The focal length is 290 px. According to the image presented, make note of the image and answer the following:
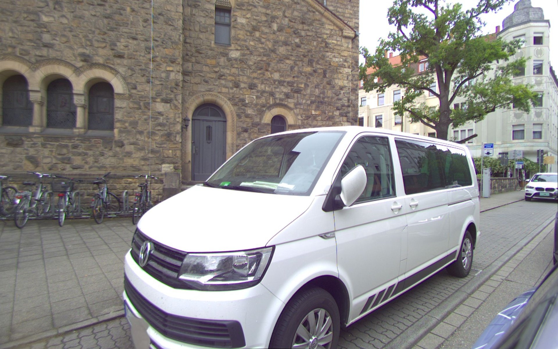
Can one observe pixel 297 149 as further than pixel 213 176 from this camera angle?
Yes

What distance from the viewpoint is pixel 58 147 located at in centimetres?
795

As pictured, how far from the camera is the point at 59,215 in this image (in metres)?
6.35

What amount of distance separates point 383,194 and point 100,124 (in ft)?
28.6

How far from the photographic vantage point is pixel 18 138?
770cm

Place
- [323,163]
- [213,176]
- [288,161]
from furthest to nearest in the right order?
[288,161] → [213,176] → [323,163]

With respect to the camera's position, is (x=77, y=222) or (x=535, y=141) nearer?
(x=77, y=222)

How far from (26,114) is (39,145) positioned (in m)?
1.06

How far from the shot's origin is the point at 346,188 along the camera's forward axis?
3173 mm

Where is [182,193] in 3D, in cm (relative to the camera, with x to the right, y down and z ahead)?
(-89, 21, 278)

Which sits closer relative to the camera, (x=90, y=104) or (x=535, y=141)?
(x=90, y=104)

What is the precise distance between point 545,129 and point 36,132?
4557 cm

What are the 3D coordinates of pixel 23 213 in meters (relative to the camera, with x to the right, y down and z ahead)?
(-5.56, 0.90, 6.36)

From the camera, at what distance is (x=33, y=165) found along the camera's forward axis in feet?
25.7

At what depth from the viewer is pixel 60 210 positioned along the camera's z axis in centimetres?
657

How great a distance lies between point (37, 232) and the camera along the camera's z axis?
19.3 ft

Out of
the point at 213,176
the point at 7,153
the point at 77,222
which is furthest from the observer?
the point at 7,153

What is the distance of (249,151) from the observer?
354cm

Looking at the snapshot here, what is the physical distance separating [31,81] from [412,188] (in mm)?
9746

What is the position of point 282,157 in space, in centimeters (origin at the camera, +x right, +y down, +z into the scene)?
(11, -18, 407)

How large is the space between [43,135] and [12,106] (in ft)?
4.05

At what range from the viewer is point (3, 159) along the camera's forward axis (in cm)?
767

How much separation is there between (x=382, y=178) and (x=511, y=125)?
42208 mm
